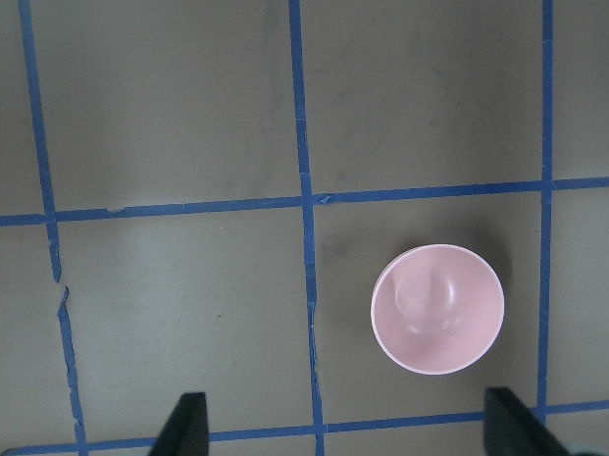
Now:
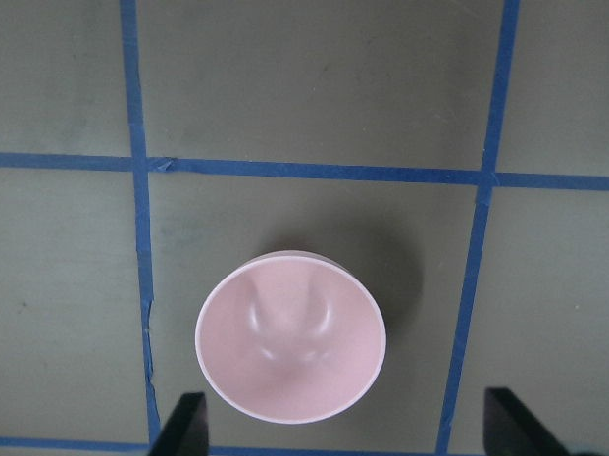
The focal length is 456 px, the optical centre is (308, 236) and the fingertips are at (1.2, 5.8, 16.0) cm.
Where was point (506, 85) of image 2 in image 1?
[551, 122]
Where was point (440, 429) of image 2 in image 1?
[538, 384]
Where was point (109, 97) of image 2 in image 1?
[286, 157]
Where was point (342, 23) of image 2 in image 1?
[440, 93]
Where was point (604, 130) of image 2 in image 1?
out of view
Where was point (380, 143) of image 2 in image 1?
[471, 169]
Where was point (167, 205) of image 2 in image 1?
[326, 228]
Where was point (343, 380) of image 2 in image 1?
[472, 339]
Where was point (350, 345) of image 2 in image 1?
[472, 314]
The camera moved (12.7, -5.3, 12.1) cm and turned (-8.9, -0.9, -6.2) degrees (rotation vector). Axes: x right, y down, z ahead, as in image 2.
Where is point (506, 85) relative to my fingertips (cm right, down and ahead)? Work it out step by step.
Match in image 1: (551, 122)
Lens distortion: small
Without the rotation = (551, 122) rotated by (8.9, 0.9, 6.2) degrees = (588, 71)
Parallax in x = 588 − 506 = 82 px
Pixels from centre = 588 − 308 = 280 px
Depth = (focal length × move right − pixels from centre × move ahead) / parallax = (456 × 12.7 − 280 × 12.1) / 82 = (5791.2 − 3388) / 82 = 2403.2 / 82 = 29.3 cm
Right of the camera = (x − centre x) × depth / focal length = (506 − 308) × 29.3 / 456 = 12.7 cm
Down from the camera = (y − centre y) × depth / focal length = (85 − 236) × 29.3 / 456 = -9.7 cm
From the fingertips = (right, down, depth) − fingertips = (12.7, -9.7, 29.3) − (1.2, 5.8, 16.0) = (11.5, -15.5, 13.3) cm
Between the fingers? no
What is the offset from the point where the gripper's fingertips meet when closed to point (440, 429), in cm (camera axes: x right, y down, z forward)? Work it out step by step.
Match in image 1: (538, 384)
Lens distortion: small
Without the rotation = (538, 384) rotated by (8.9, 0.9, 6.2) degrees = (524, 333)
Parallax in y = 333 − 429 = -96 px
Pixels from centre = 333 − 236 = 97 px
Depth = (focal length × move down − pixels from centre × move ahead) / parallax = (456 × (-5.3) − 97 × 12.1) / (-96) = (-2416.8 − 1173.7) / (-96) = -3590.5 / (-96) = 37.4 cm
Right of the camera = (x − centre x) × depth / focal length = (440 − 308) × 37.4 / 456 = 10.8 cm
Down from the camera = (y − centre y) × depth / focal length = (429 − 236) × 37.4 / 456 = 15.8 cm
From the fingertips = (right, down, depth) − fingertips = (10.8, 15.8, 37.4) − (1.2, 5.8, 16.0) = (9.6, 10.0, 21.4) cm
Between the fingers? no
